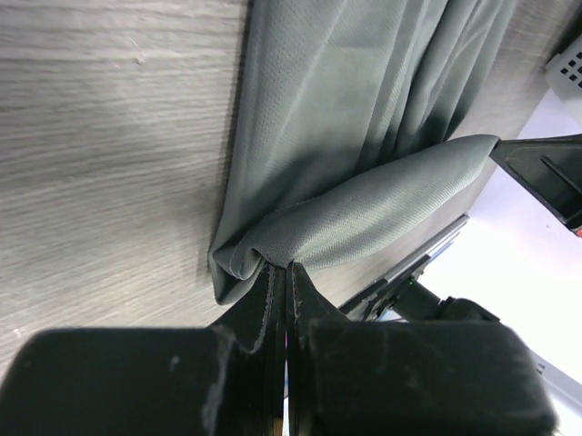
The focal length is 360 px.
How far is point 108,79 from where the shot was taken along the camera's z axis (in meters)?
0.093

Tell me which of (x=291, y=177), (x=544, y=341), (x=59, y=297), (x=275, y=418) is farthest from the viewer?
(x=544, y=341)

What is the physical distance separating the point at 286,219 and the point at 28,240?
0.306 feet

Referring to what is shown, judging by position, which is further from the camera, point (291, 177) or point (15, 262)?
point (291, 177)

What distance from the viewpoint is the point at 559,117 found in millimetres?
609

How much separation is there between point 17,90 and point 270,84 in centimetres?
7.3

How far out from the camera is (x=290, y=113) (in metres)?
0.142

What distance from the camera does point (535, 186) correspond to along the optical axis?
281mm

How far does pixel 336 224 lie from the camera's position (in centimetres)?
16.4

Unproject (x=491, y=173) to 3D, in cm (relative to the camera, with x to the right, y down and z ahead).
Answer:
(38.1, -9.0, 67.6)

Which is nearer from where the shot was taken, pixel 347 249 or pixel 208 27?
pixel 208 27

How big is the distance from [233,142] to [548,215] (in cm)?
74.0

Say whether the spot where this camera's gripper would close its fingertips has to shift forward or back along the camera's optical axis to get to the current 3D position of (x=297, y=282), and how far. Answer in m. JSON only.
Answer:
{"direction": "back", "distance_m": 0.039}

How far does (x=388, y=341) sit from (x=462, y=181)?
0.224 meters

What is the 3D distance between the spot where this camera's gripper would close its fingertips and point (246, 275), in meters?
0.019

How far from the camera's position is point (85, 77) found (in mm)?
89

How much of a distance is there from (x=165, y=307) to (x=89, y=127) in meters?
0.098

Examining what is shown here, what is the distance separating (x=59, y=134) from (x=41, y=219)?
26 millimetres

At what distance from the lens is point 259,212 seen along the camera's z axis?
0.167 meters

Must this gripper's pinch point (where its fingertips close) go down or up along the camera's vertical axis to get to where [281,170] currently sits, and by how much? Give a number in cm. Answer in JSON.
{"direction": "up", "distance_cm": 4.1}

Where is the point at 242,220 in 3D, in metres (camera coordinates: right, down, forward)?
(-0.022, 0.000, 0.161)

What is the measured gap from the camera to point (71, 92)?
88 millimetres

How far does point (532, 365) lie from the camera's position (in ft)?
0.107

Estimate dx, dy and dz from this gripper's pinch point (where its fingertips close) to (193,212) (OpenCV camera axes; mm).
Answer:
(-37, -21, -4)

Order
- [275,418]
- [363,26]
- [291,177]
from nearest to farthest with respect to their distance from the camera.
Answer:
[275,418] < [363,26] < [291,177]

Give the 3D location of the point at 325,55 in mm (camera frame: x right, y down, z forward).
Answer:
(13, -66, 142)

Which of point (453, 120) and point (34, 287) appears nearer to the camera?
point (34, 287)
